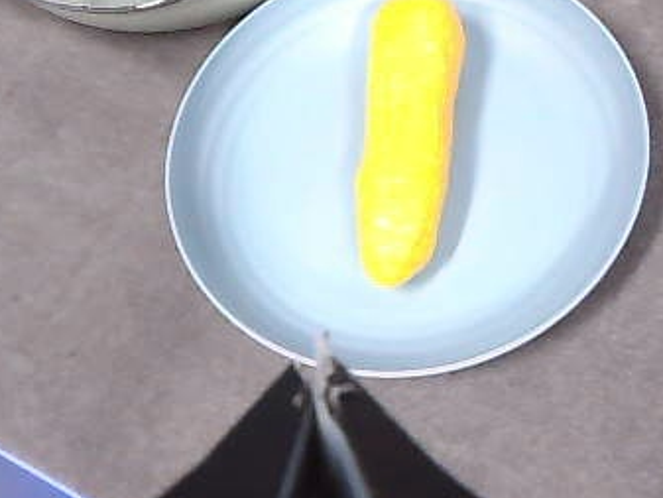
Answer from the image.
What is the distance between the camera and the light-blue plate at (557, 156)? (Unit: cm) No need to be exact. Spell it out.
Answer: thirty-seven centimetres
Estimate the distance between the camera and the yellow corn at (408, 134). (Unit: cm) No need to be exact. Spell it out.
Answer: thirty-five centimetres
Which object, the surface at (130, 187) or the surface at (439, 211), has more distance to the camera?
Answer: the surface at (130, 187)
